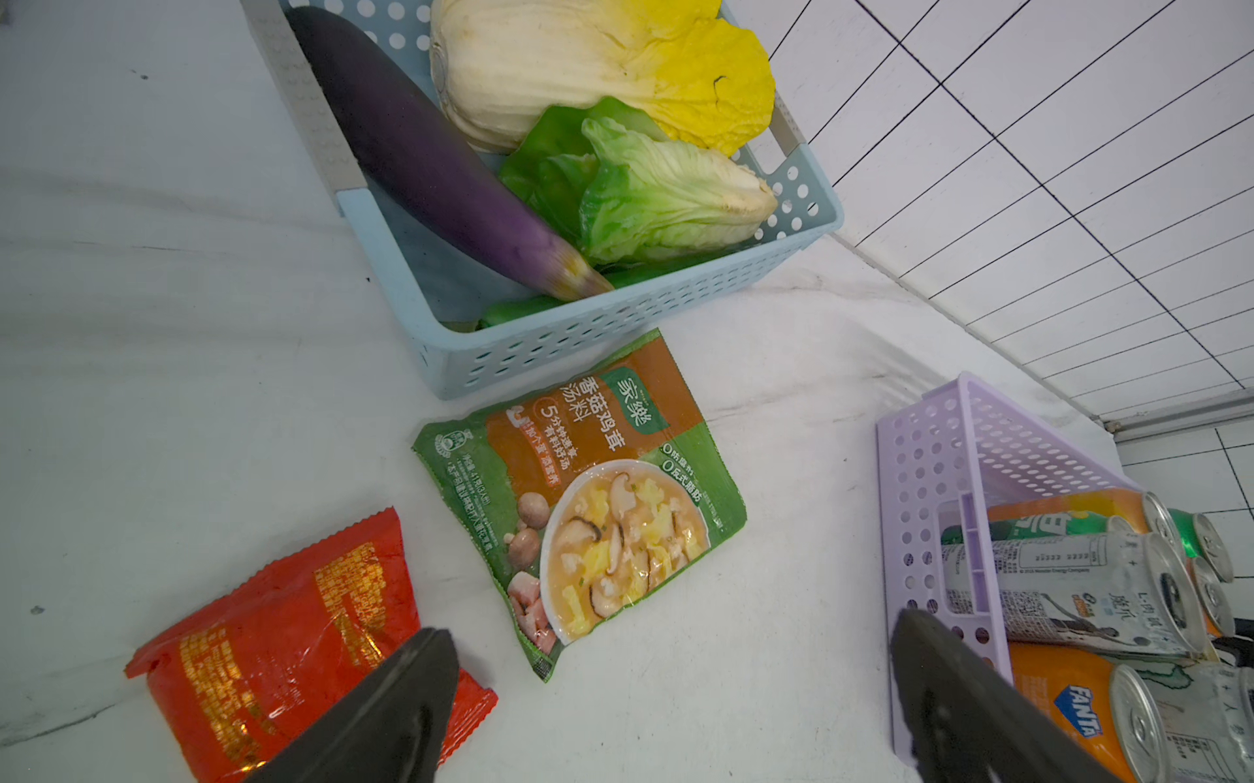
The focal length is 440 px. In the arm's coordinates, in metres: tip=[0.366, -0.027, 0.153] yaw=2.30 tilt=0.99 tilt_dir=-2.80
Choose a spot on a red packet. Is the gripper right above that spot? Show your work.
Red packet: at (272, 654)
Spot straight below the gripper: (502, 619)
Gap right in the picture: about -0.080 m
Gap up in the picture: about -0.007 m
Picture right, in the arm's axes = (cos(yaw), sin(yaw)) = (cos(2.30), sin(2.30)) = (-0.666, 0.746)
Picture up, in the arm's axes = (-sin(yaw), cos(yaw)) = (-0.746, -0.666)
Move = gap right * picture right + gap up * picture up = -0.080 * (-0.666, 0.746) + (-0.007) * (-0.746, -0.666) = (0.059, -0.055) m
Target = tip + move = (0.366, -0.027) + (0.059, -0.055) = (0.425, -0.082) m
Length of the move = sqrt(0.059^2 + (-0.055)^2) = 0.081 m
Lined up (within 0.02 m)? 0.081 >= 0.02, so no
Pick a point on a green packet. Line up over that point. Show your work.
Green packet: at (585, 482)
Spot straight below the gripper: (502, 619)
Gap right in the picture: about 0.033 m
Gap up in the picture: about 0.062 m
Picture right, in the arm's axes = (cos(yaw), sin(yaw)) = (cos(2.30), sin(2.30)) = (-0.666, 0.746)
Picture up, in the arm's axes = (-sin(yaw), cos(yaw)) = (-0.746, -0.666)
Move = gap right * picture right + gap up * picture up = 0.033 * (-0.666, 0.746) + 0.062 * (-0.746, -0.666) = (-0.068, -0.017) m
Target = tip + move = (0.366, -0.027) + (-0.068, -0.017) = (0.298, -0.044) m
Length of the move = sqrt((-0.068)^2 + (-0.017)^2) = 0.070 m
Lined up before moving (within 0.02 m)? 0.070 >= 0.02, so no
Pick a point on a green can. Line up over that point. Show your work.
Green can: at (1068, 523)
Spot straight below the gripper: (502, 619)
Gap right in the picture: about 0.372 m
Gap up in the picture: about 0.055 m
Picture right, in the arm's axes = (cos(yaw), sin(yaw)) = (cos(2.30), sin(2.30)) = (-0.666, 0.746)
Picture up, in the arm's axes = (-sin(yaw), cos(yaw)) = (-0.746, -0.666)
Move = gap right * picture right + gap up * picture up = 0.372 * (-0.666, 0.746) + 0.055 * (-0.746, -0.666) = (-0.289, 0.241) m
Target = tip + move = (0.366, -0.027) + (-0.289, 0.241) = (0.077, 0.214) m
Length of the move = sqrt((-0.289)^2 + 0.241^2) = 0.376 m
Lined up before moving (within 0.02 m)? 0.376 >= 0.02, so no
